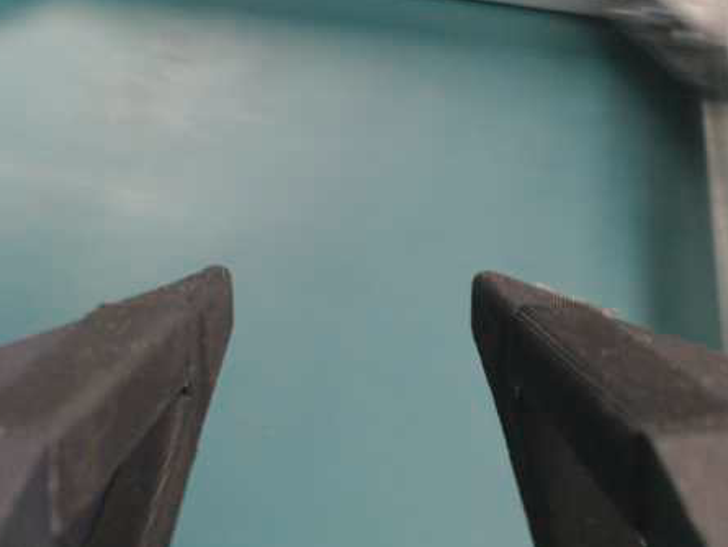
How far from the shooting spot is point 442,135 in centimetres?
31.2

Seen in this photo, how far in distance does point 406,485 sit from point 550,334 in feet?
0.436

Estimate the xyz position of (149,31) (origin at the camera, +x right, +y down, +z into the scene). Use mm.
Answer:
(-66, -75, 319)

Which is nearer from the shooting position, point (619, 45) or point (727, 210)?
point (727, 210)

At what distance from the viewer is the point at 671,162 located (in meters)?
0.319

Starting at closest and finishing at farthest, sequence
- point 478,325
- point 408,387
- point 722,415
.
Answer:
point 722,415 < point 478,325 < point 408,387

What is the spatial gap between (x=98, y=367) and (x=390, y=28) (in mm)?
247

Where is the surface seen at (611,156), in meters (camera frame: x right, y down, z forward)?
(0.075, -0.035, 0.317)

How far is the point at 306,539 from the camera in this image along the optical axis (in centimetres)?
24.2

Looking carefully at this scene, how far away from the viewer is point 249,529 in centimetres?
24.1

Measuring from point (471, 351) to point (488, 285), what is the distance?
0.390 ft

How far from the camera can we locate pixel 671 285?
0.968 ft

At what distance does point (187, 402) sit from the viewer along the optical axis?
139 mm

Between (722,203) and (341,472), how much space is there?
0.138m

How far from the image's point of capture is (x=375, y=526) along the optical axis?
24.6 cm

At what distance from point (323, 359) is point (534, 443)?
0.132 metres

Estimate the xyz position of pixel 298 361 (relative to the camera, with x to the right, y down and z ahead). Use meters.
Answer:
(-0.017, 0.022, 0.266)

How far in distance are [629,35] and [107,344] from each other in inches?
10.73

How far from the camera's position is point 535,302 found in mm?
142

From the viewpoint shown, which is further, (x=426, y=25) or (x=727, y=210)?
(x=426, y=25)

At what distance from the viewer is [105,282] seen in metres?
0.269

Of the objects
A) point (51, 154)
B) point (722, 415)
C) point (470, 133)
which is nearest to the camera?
point (722, 415)
